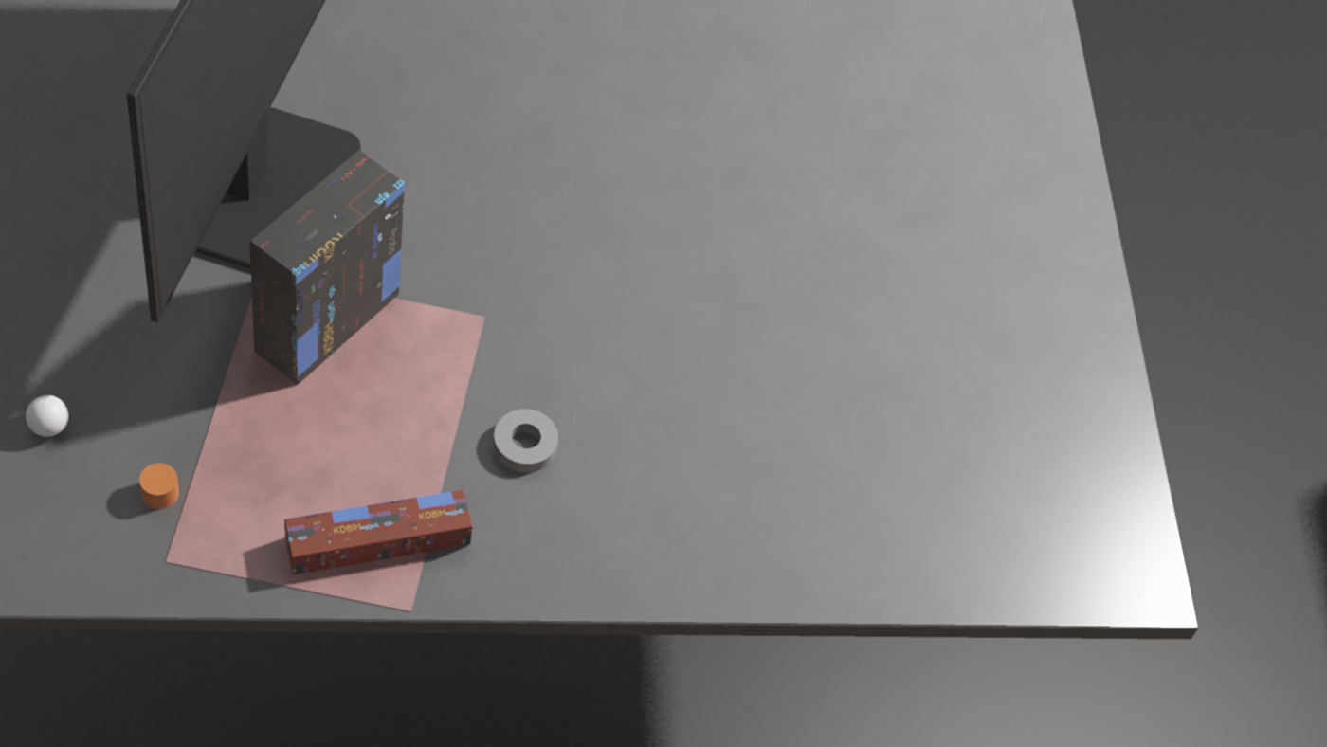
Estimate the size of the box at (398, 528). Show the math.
Real span ≈ 18.8 cm
Edges: (287, 547), (469, 516)
Apparent span = √((469 - 287)² + (547 - 516)²) = 185 px
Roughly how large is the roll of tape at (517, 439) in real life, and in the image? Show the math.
Real span ≈ 6.8 cm
Edges: (494, 435), (556, 446)
Apparent span = √((556 - 494)² + (446 - 435)²) = 63 px
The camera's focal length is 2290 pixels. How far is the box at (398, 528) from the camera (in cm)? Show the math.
Distance from the camera = focal length × real span / apparent span = 2290 × 18.8 / 185 = 232.7 cm
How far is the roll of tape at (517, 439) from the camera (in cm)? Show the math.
Distance from the camera = focal length × real span / apparent span = 2290 × 6.8 / 63 = 247.2 cm
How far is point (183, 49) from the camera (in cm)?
214.5
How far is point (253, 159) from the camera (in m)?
2.555
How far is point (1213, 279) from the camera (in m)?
3.921
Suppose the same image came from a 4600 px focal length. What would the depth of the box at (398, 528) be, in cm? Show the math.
Distance from the camera = focal length × real span / apparent span = 4600 × 18.8 / 185 = 467.5 cm
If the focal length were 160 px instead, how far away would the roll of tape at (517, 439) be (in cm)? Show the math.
Distance from the camera = focal length × real span / apparent span = 160 × 6.8 / 63 = 17.3 cm
